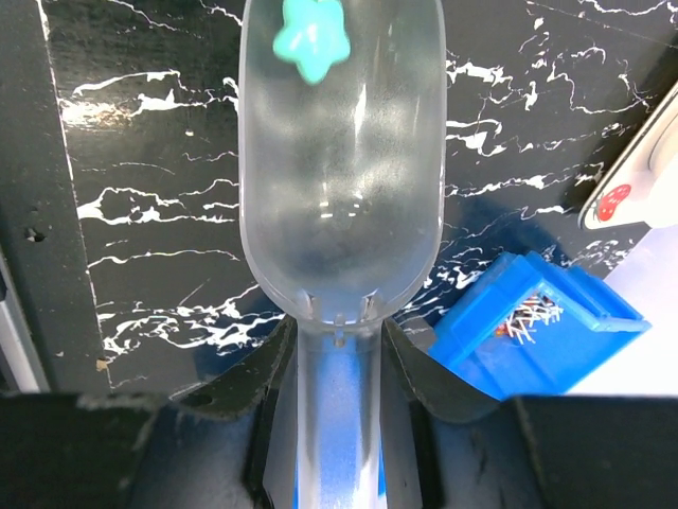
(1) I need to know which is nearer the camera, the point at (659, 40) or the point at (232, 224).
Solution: Looks like the point at (232, 224).
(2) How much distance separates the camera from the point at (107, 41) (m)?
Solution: 0.166m or so.
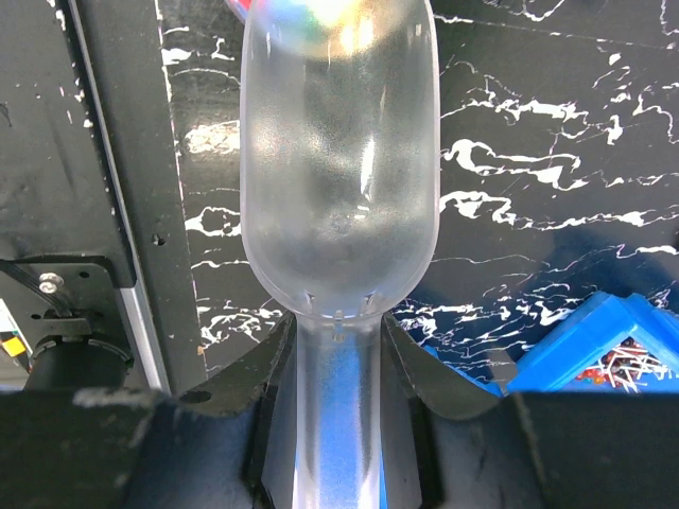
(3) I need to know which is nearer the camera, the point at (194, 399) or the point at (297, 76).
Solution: Looks like the point at (194, 399).
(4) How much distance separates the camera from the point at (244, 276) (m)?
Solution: 0.314m or so.
